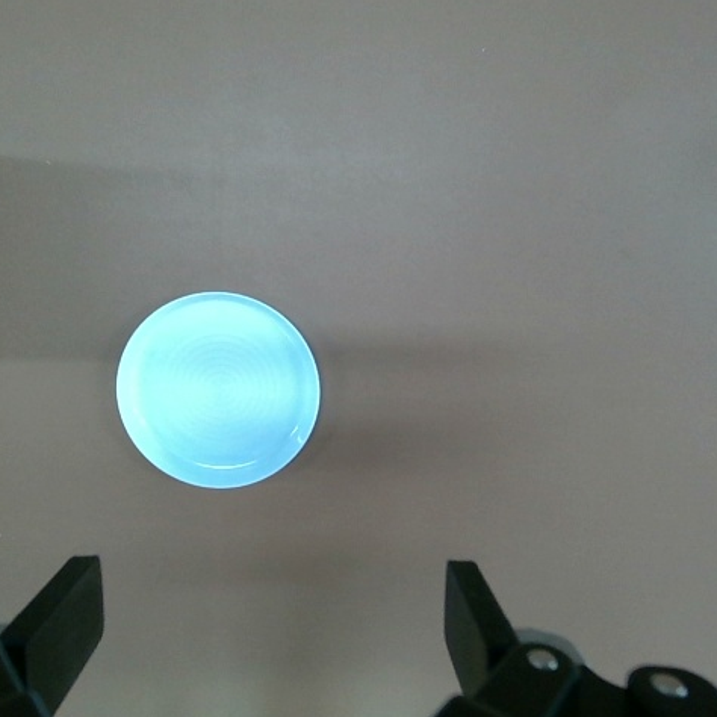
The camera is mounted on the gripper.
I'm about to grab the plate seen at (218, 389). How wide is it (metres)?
Maybe 0.188 m.
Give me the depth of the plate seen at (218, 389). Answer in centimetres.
It's roughly 55.1 cm from the lens.
